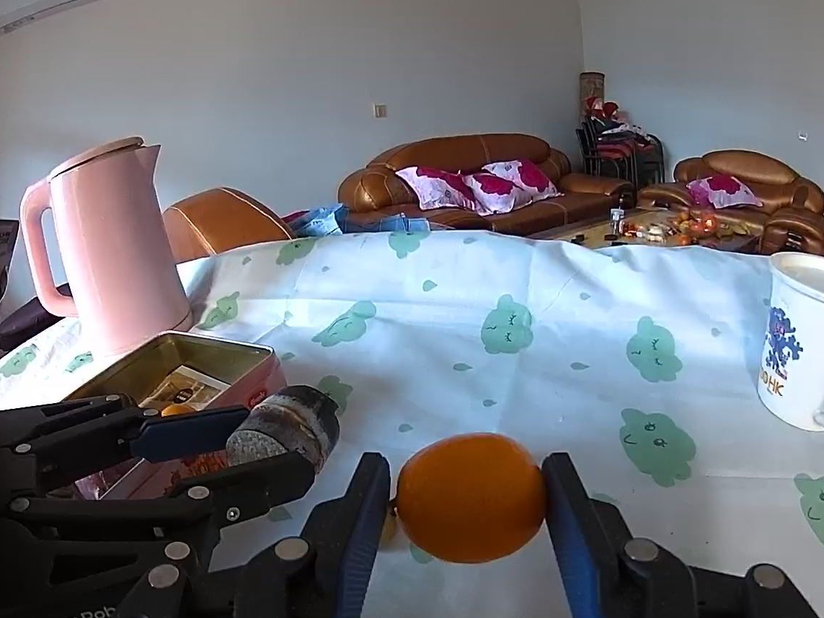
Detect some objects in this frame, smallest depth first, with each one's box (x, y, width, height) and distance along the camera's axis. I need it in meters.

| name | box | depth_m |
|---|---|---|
| pink electric kettle | [21, 137, 171, 219] | 0.353 |
| brown leather armchair | [162, 187, 134, 76] | 1.247 |
| coffee table | [528, 208, 232, 44] | 1.859 |
| pink floral pillow | [397, 167, 80, 44] | 2.425 |
| brown leather sofa | [338, 133, 296, 103] | 2.464 |
| pink floral pillow | [463, 171, 70, 45] | 2.603 |
| pink floral pillow | [686, 174, 77, 34] | 2.729 |
| pink floral pillow | [483, 160, 79, 41] | 2.937 |

